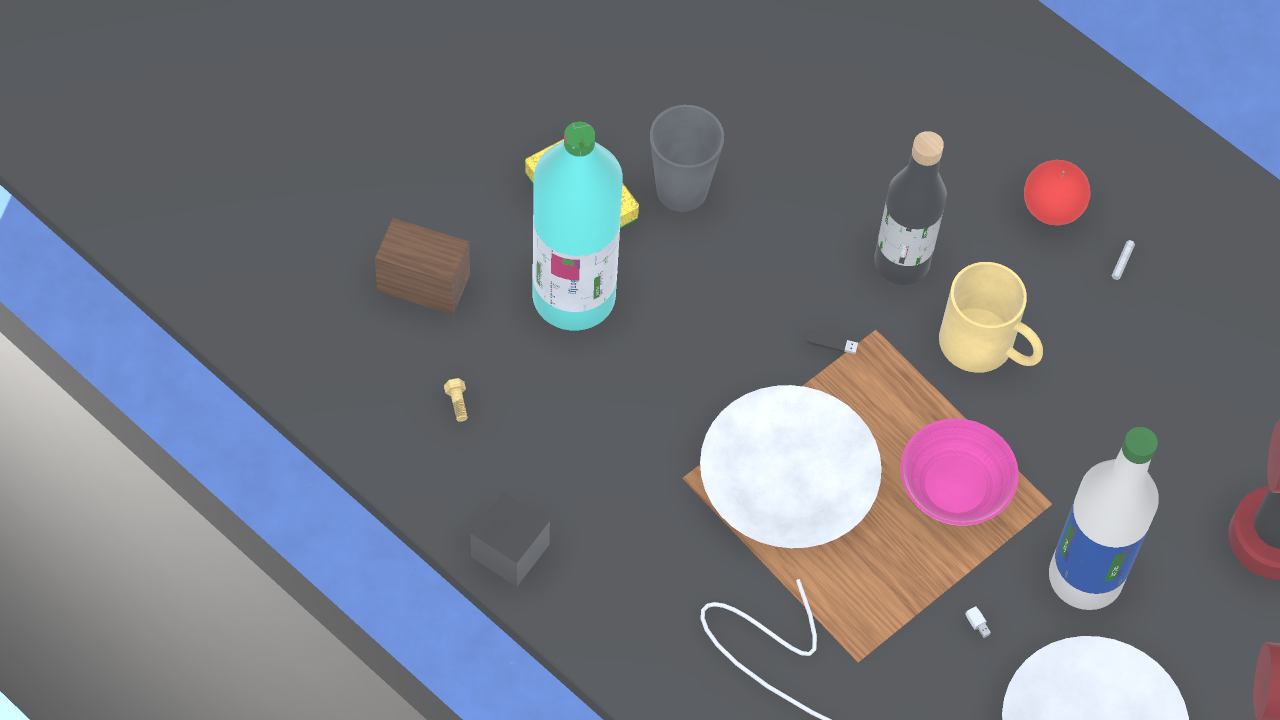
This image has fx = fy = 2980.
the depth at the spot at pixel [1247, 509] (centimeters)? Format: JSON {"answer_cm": 301}
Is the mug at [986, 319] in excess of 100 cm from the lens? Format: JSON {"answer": true}
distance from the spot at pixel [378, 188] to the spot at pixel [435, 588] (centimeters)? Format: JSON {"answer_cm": 86}
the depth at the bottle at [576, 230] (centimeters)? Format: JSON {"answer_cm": 294}
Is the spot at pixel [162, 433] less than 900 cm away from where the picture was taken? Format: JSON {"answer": true}
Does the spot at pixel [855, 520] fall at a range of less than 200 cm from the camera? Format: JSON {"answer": false}
